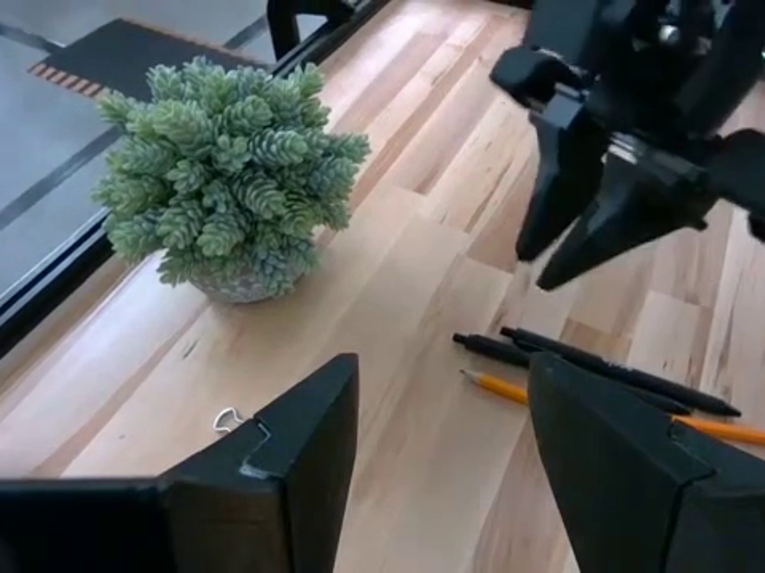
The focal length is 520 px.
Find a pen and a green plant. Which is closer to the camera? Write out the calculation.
Pen: at (698, 400), depth ≈ 30.2 cm
Green plant: at (231, 175), depth ≈ 27.2 cm
Compare the depths: 27.2 < 30.2
Closer: green plant
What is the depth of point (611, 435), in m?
0.072
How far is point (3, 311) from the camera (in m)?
0.338
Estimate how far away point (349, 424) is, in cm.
9.5
